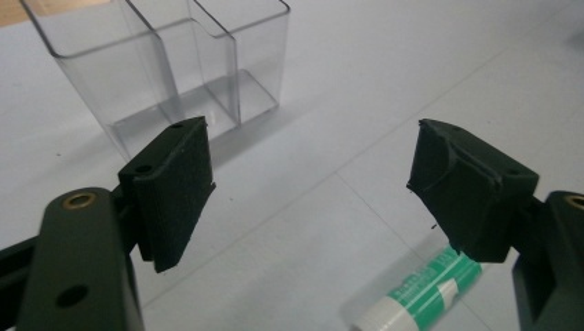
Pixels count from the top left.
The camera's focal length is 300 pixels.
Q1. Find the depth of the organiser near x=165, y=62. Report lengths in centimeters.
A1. 15.6

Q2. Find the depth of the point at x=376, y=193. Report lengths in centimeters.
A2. 21.9

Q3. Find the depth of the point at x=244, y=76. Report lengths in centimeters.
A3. 20.3

